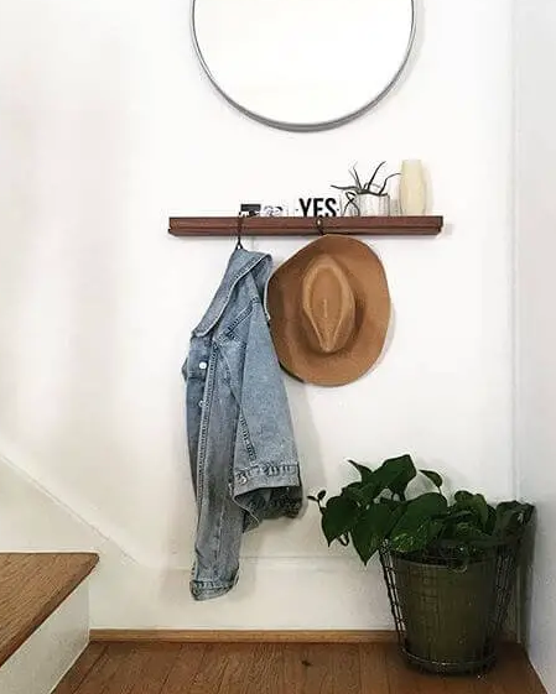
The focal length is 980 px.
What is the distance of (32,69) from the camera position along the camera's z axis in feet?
7.57

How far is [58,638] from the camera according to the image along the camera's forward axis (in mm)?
2083

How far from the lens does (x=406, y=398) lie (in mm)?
2292

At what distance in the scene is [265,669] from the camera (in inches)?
83.3

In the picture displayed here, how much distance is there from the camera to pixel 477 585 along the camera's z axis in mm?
2021

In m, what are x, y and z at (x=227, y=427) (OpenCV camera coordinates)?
(-0.11, 0.18, 2.19)

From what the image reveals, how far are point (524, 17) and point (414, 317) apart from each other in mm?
722

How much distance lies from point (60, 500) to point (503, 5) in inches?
61.8

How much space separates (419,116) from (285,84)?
324 mm

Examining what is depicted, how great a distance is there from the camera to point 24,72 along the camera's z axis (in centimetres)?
231

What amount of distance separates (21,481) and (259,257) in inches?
30.5

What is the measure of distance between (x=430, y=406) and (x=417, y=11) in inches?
36.7

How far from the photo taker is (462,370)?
2.28 meters

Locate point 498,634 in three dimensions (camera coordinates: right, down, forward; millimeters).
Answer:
(474, 616, 2120)

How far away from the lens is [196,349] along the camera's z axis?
7.30 feet

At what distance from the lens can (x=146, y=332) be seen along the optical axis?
231cm

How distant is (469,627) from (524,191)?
0.95 metres

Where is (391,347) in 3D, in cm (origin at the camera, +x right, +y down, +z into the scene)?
(27, 0, 229)
